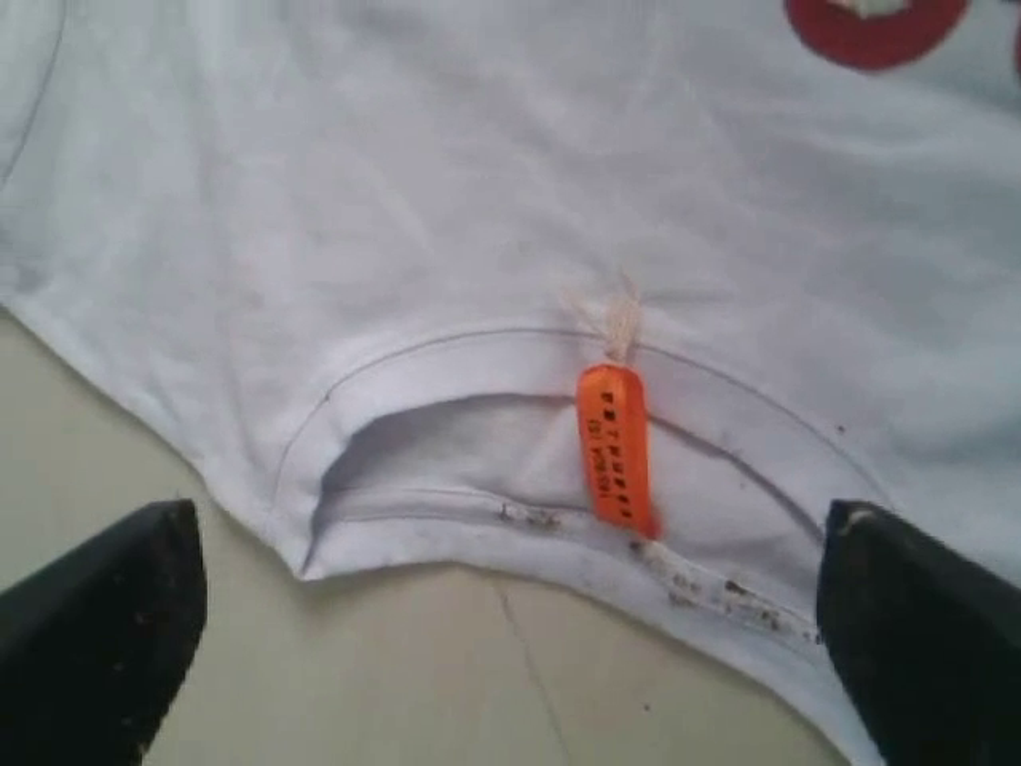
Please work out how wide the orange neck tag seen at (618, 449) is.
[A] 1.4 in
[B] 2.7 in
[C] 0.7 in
C
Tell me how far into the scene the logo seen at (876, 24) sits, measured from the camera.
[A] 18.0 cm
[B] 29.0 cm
A
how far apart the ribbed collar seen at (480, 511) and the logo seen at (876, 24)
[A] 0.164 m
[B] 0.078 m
A
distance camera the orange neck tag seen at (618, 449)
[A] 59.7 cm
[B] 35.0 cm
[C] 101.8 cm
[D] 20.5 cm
D
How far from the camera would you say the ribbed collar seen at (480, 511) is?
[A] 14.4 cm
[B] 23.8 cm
B
